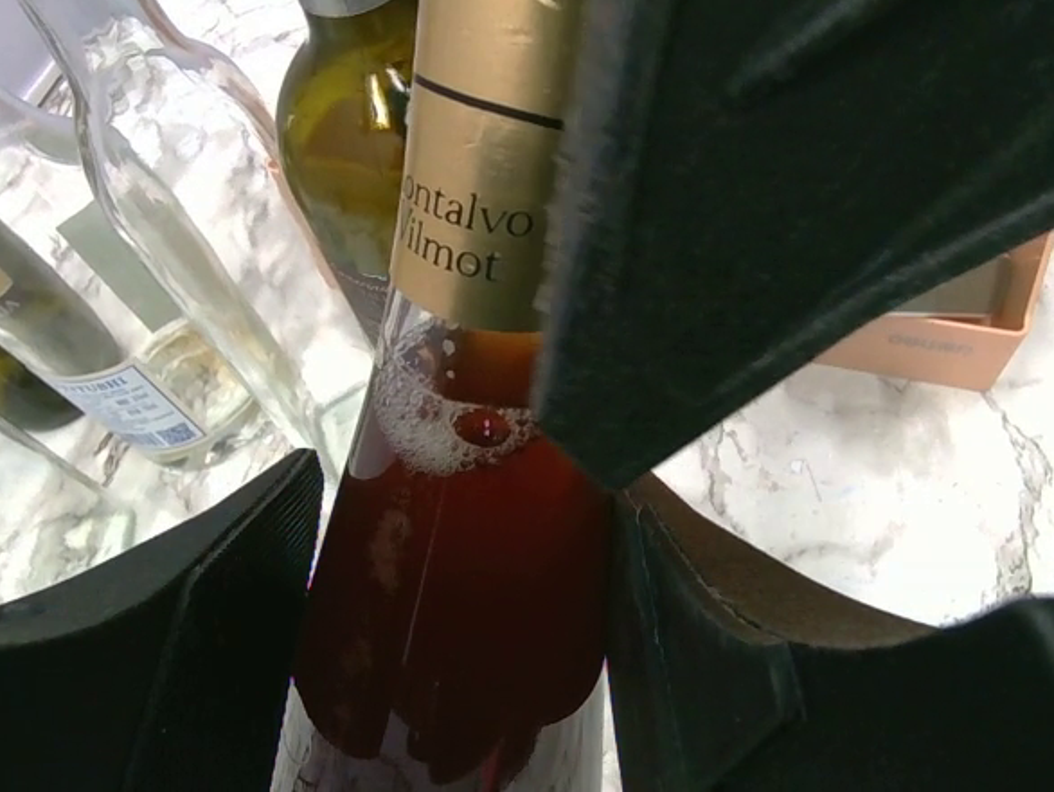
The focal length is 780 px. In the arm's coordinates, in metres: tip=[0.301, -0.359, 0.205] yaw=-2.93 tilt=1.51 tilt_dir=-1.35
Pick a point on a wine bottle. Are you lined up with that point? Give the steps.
Wine bottle: pixel (44, 270)
Where the gripper would land if lowered vertically: (569, 702)
Error right in the picture ~ -0.166 m
Error up in the picture ~ 0.124 m
Picture right, in the arm's axes = (cos(yaw), sin(yaw)) = (cos(-2.93), sin(-2.93)) = (-0.978, -0.210)
Picture up, in the arm's axes = (-sin(yaw), cos(yaw)) = (0.210, -0.978)
Move = error right * picture right + error up * picture up = -0.166 * (-0.978, -0.210) + 0.124 * (0.210, -0.978) = (0.188, -0.086) m
New position = tip + move = (0.301, -0.359) + (0.188, -0.086) = (0.489, -0.445) m
Distance to move = sqrt(0.188**2 + (-0.086)**2) = 0.207 m
Lined up (within 0.02 m)? 0.207 >= 0.02, so no
